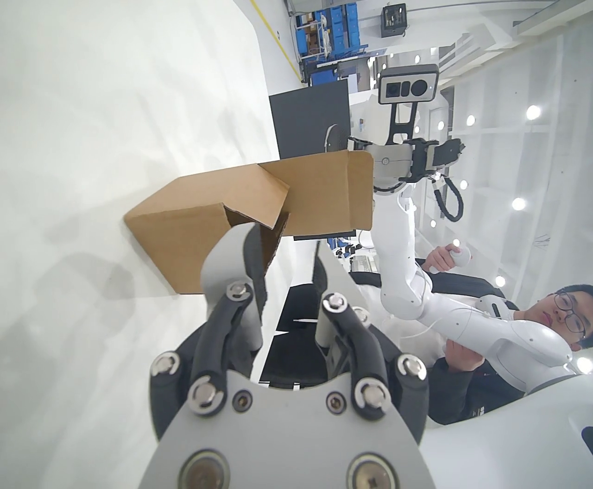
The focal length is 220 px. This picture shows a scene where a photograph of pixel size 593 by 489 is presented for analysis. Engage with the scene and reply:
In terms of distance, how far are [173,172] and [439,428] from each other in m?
0.547

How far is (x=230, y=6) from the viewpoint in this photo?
34.1 centimetres

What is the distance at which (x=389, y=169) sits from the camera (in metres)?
0.262

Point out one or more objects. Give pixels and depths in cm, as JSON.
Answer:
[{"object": "carton", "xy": [209, 218], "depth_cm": 14.6}]

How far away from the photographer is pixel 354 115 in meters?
1.075

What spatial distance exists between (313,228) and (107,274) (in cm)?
17.1

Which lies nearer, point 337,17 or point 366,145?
point 366,145

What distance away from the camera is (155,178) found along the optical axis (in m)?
0.189

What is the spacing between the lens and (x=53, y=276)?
0.113 meters

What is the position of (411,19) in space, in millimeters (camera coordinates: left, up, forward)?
(-2952, 5535, 4850)

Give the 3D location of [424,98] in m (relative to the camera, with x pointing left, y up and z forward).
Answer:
(-0.163, 0.180, 0.255)

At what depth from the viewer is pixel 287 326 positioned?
85.0 centimetres

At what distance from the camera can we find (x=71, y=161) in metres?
0.124

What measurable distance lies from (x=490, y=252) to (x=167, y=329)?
6568 mm

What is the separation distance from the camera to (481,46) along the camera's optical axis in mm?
3953

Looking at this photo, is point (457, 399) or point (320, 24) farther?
point (320, 24)

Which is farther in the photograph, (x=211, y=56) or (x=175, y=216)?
(x=211, y=56)

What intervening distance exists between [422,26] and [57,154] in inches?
307.88
